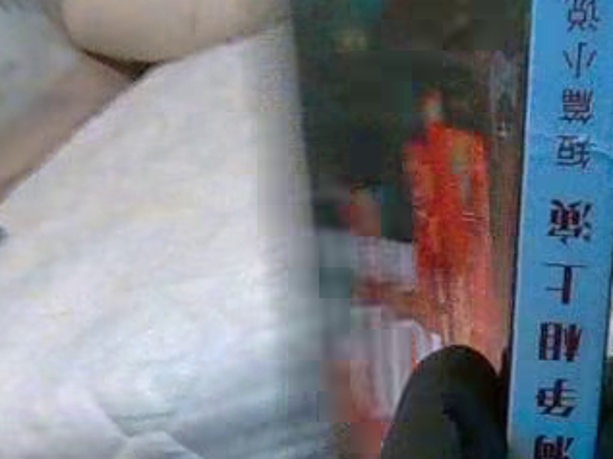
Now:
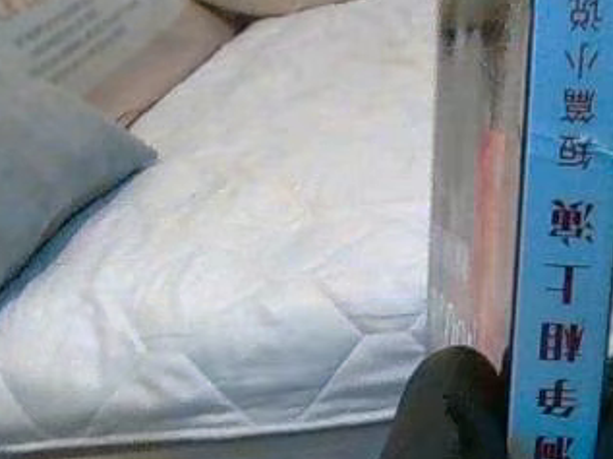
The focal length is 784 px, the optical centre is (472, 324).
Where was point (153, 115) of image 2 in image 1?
[29, 179]
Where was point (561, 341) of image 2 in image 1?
moved
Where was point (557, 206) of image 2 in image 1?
moved
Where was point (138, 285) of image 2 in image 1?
out of view
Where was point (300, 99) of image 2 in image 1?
[154, 158]
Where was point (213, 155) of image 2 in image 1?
[57, 229]
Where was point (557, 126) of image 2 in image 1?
moved
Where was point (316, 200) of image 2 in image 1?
[122, 280]
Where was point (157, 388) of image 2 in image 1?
out of view
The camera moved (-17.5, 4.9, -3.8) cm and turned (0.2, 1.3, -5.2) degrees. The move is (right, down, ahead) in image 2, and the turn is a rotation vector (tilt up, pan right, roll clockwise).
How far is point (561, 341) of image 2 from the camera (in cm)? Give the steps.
Same point in image 1: it moved, so can't triangulate
Estimated depth ≈ 7.0 cm
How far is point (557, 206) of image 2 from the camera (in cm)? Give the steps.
Same point in image 1: it moved, so can't triangulate
Estimated depth ≈ 6.8 cm
